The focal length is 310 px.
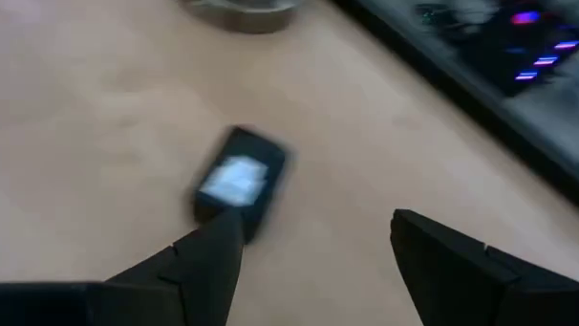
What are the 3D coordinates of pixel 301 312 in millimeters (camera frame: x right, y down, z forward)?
(5, 65, 133)

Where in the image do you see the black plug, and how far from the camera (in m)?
(239,184), 0.126 m

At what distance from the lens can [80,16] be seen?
7.20 inches

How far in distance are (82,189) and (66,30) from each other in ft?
0.343

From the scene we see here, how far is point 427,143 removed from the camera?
8.61 inches

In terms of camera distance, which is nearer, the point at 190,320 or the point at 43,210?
the point at 190,320

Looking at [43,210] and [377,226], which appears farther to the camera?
[377,226]

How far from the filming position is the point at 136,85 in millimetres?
170

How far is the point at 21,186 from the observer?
4.94 inches

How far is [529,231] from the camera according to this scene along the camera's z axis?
0.203 m

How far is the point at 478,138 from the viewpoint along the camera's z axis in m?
0.241

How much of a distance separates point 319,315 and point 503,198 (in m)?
0.161

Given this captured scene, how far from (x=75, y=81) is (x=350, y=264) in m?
0.169

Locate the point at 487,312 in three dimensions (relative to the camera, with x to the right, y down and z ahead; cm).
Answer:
(3.9, 3.0, 6.0)

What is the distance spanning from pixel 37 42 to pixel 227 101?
0.346 feet

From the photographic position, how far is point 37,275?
0.367 feet

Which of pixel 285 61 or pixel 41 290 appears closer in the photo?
pixel 41 290

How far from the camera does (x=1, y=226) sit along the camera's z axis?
4.59 inches
